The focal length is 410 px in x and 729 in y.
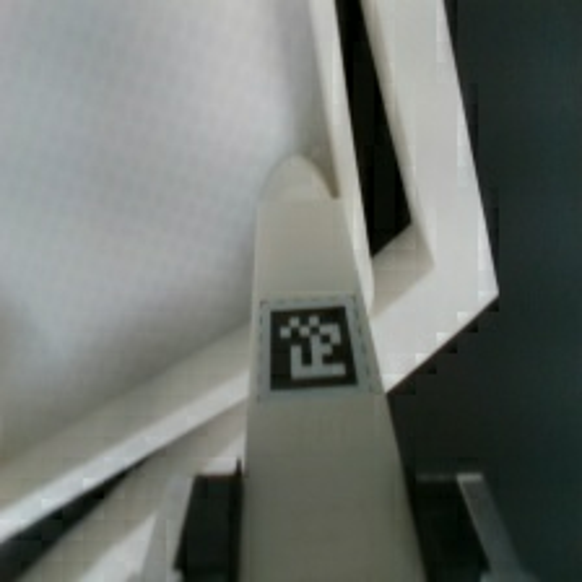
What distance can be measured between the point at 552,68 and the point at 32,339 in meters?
0.24

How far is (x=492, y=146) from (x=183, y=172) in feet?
0.44

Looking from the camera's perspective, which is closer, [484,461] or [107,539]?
[107,539]

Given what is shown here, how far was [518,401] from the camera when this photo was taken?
0.21 meters

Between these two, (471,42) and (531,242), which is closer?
(471,42)

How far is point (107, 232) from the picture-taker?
0.18 meters

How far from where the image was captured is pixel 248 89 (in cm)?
16.7

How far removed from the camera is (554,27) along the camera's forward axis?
0.17m

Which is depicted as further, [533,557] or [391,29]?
[533,557]

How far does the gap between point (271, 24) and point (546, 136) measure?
122mm

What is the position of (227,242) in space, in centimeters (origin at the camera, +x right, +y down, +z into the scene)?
(-3.0, -1.1, 18.1)

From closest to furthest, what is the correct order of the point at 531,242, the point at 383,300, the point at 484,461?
the point at 383,300
the point at 531,242
the point at 484,461

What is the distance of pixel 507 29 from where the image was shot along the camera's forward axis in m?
0.17

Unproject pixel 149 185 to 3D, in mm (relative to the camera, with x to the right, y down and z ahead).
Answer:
(-62, -24, 174)

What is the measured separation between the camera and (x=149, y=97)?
0.17 meters

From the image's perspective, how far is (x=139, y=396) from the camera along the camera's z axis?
7.52 inches

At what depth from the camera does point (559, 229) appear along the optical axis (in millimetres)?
189

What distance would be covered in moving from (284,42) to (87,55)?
0.253 feet

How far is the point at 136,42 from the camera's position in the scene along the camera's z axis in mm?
161

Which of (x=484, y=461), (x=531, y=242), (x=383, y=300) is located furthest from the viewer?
(x=484, y=461)

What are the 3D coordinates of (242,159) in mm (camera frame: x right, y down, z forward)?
(-22, -30, 173)

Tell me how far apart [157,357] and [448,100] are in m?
0.14

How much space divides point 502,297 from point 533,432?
51 mm
